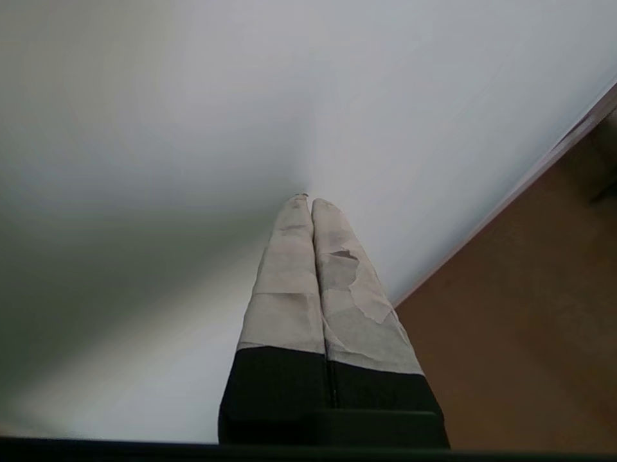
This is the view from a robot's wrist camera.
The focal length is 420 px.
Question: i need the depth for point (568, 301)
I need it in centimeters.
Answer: Roughly 112.1 centimeters.

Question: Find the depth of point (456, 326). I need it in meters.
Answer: About 1.051 meters.

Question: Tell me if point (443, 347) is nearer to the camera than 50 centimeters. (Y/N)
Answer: N

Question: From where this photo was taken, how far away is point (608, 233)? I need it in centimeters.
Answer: Close to 126.6 centimeters.

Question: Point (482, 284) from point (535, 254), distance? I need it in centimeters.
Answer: My estimate is 19.6 centimeters.

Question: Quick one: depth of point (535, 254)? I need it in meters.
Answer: 1.195 meters, roughly.

